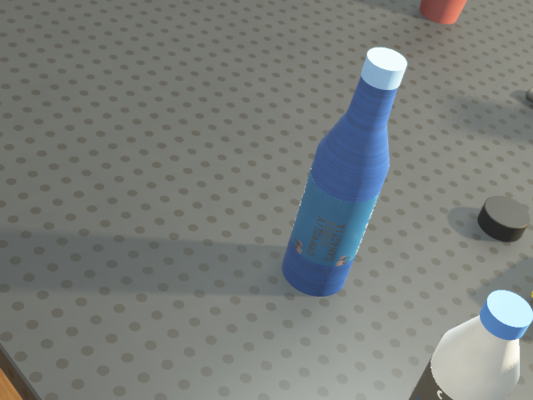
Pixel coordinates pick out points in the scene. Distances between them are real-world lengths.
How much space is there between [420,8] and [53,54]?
533 millimetres

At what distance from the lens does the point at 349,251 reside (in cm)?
70.1

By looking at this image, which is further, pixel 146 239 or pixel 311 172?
pixel 146 239

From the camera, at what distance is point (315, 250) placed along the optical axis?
2.288 ft

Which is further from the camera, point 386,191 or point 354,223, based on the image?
point 386,191

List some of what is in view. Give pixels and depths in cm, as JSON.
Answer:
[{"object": "bottle", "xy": [344, 182], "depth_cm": 64.5}]

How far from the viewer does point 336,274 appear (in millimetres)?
718

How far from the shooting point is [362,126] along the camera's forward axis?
2.051 ft

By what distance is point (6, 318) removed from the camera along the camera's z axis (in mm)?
650

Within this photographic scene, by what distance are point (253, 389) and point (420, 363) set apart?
0.151m

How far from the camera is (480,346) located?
20.73 inches

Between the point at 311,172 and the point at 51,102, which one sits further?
the point at 51,102

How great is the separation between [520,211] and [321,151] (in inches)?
11.59

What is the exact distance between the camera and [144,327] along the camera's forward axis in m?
0.670

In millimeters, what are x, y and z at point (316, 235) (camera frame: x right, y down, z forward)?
(42, 29, 687)

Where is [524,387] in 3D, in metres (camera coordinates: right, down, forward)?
(0.219, 0.159, 0.703)

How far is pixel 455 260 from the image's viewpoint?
0.804 meters

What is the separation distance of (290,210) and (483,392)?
322 mm
